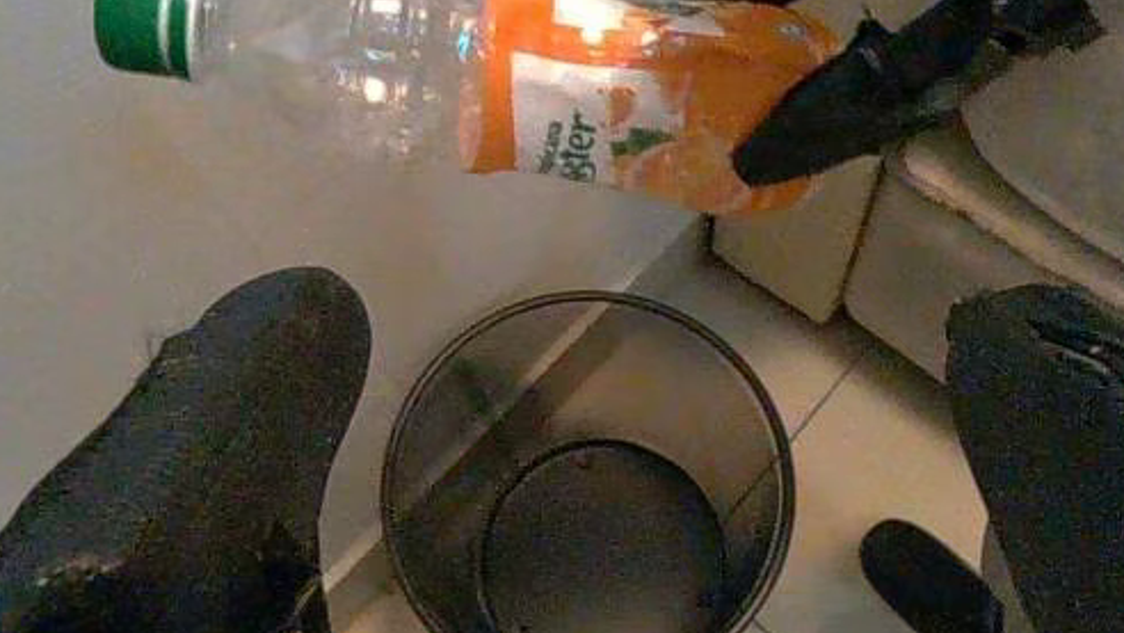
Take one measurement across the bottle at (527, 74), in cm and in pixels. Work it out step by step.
Actual size ≈ 16.2 cm
Edges: (96, 5), (766, 113)
Size in the image = √((766 - 96)² + (113 - 5)²) = 679 px
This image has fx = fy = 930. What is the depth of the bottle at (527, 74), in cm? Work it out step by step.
Distance from the camera = focal length × actual size / size in the image = 930 × 16.2 / 679 = 22.2 cm
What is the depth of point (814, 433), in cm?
81.7
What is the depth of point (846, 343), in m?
0.848
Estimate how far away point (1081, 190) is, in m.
0.556
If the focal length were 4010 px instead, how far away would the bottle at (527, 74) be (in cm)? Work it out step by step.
Distance from the camera = focal length × actual size / size in the image = 4010 × 16.2 / 679 = 95.7 cm
